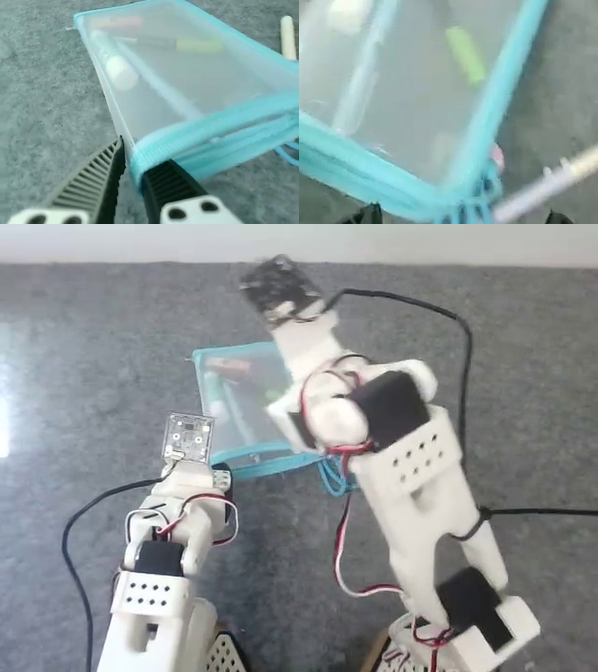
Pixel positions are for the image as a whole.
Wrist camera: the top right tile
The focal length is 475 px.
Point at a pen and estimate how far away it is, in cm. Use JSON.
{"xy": [584, 162], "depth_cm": 31.4}
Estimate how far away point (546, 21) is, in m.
0.33
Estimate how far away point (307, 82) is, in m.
0.29
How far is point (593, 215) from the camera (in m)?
0.31
